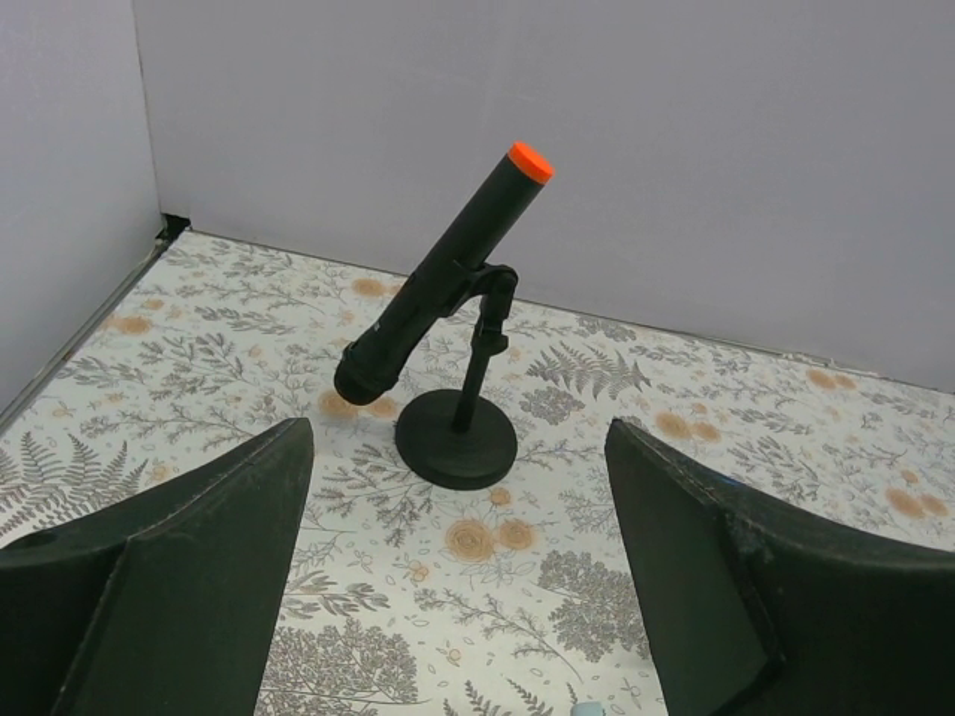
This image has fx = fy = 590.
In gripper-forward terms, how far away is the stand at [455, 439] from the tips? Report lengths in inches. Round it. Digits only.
8
